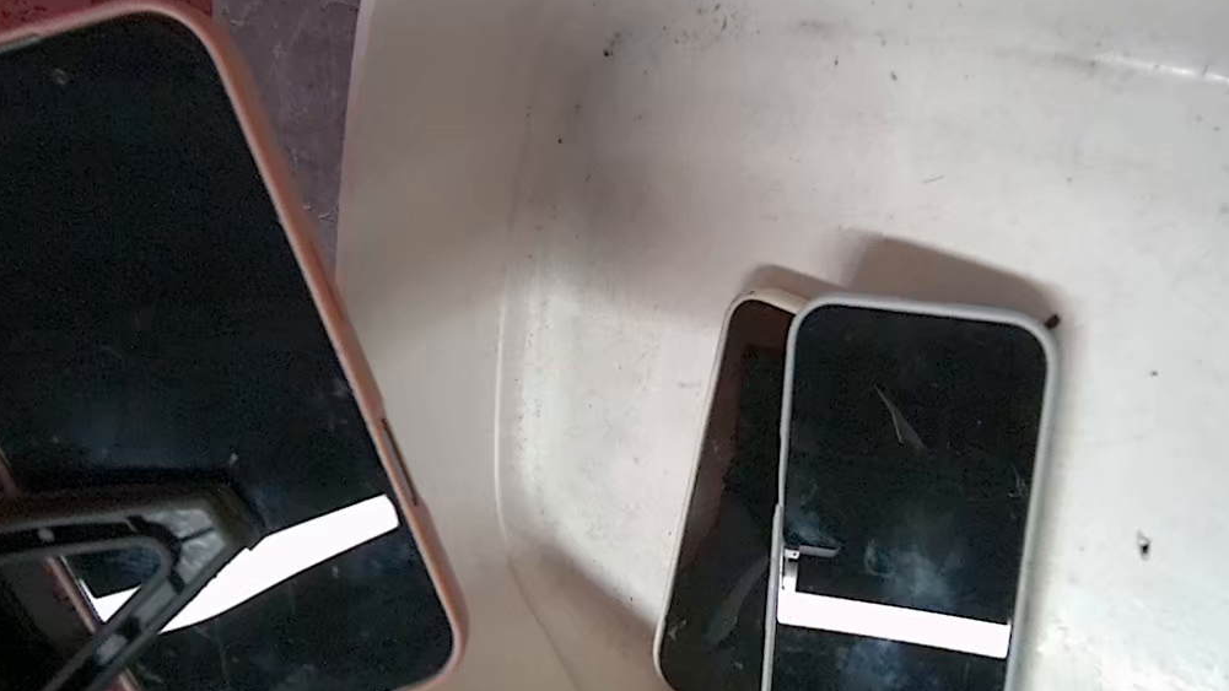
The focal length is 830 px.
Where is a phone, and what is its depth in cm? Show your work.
Pixel: (916, 390)
Opposite edges: (771, 548), (1025, 580)
Span in pixels = √((1025 - 771)² + (580 - 548)²) = 256 px
Real span ≈ 7.4 cm
Distance = focal length · real span / span in pixels = 830 · 7.4 / 256 = 24.0 cm
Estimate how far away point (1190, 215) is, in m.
0.201
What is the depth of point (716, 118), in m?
0.288
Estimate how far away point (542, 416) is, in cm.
36.7
